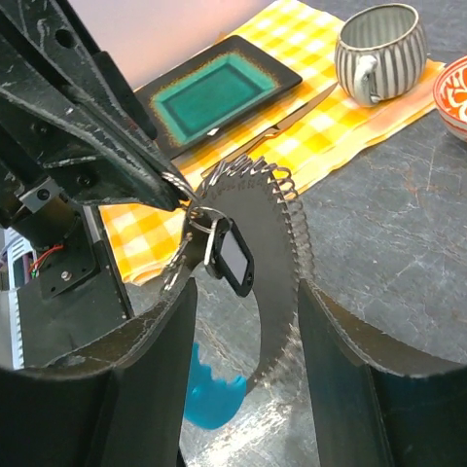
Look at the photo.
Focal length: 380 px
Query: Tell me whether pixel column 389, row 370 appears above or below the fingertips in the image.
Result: below
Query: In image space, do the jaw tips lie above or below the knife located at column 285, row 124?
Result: below
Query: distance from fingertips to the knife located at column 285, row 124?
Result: 0.366 m
